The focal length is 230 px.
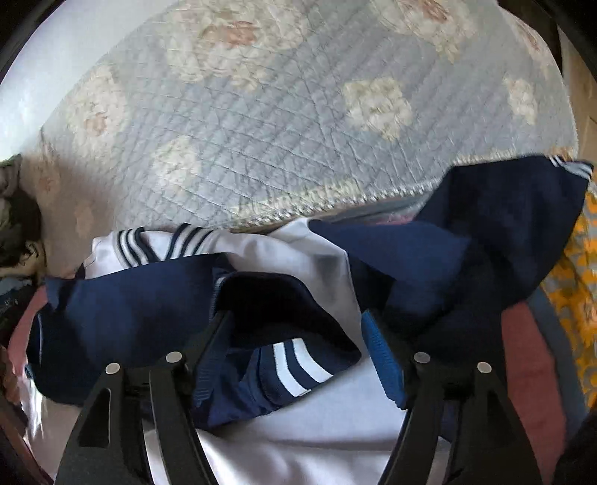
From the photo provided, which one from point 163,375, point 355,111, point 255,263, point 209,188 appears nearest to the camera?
point 163,375

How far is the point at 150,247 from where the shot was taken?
0.777ft

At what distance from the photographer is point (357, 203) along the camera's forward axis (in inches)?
10.18

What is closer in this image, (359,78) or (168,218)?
(359,78)

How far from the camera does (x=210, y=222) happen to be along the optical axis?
0.909 feet

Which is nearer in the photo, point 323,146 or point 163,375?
point 163,375

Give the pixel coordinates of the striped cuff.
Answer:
[295, 365]

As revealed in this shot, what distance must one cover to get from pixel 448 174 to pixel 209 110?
12.24 inches

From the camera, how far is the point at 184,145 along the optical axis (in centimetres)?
27.1

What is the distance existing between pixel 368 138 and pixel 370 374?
0.851 feet

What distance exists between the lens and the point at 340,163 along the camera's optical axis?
0.863 feet

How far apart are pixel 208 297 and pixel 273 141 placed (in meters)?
0.202

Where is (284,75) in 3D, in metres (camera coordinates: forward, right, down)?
(0.228, -0.018, -0.223)

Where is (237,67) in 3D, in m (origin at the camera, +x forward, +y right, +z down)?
(0.220, -0.080, -0.241)

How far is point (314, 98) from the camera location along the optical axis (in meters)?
0.241

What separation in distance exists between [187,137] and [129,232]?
15.5 centimetres

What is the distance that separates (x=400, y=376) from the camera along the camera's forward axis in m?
0.067

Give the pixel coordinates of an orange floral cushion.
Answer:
(582,268)

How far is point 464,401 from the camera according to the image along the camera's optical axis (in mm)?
52
